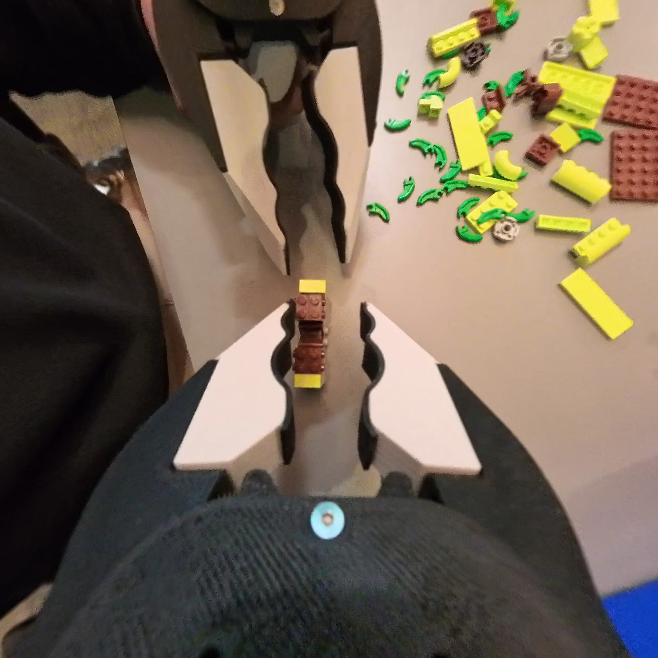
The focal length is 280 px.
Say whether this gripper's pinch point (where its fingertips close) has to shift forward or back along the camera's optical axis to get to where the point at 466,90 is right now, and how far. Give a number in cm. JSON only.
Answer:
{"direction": "forward", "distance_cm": 5.0}

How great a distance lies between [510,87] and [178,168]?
254 mm

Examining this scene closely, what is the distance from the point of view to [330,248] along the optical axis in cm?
20.3

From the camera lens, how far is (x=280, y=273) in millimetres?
204

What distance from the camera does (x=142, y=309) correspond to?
7.57 inches

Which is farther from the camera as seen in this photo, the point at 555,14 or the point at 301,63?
the point at 555,14

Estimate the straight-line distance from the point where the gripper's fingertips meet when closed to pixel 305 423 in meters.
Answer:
0.093

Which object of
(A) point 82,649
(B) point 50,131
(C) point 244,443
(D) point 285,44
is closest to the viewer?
(A) point 82,649

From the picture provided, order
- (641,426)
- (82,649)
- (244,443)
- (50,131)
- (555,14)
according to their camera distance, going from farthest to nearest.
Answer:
(50,131), (555,14), (641,426), (244,443), (82,649)

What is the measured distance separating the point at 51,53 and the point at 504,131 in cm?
33.3

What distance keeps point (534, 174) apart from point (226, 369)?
24.0cm

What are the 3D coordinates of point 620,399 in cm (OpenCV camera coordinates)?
(19.0, 4.6, 18.0)

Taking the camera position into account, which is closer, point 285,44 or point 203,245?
point 285,44

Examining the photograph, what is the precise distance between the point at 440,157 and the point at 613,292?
14.9 centimetres

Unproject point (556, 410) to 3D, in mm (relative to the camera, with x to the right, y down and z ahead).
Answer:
(150, 54, 183)

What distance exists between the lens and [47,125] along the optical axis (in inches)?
39.22

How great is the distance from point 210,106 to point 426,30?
0.200m

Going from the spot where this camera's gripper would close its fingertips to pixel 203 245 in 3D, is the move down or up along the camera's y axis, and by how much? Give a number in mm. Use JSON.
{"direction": "up", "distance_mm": 49}

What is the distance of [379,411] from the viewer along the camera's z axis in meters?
0.075

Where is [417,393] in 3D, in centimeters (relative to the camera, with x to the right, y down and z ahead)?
(2.6, 1.9, 8.1)

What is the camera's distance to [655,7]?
0.644ft

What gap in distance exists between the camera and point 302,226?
205 mm

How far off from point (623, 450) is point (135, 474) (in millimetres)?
264

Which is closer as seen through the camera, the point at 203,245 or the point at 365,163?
the point at 365,163

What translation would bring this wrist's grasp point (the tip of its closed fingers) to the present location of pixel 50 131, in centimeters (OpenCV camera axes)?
(-99.8, -69.6, 83.8)

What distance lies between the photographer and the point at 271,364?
0.300 feet

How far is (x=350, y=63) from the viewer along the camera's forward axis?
13.0cm
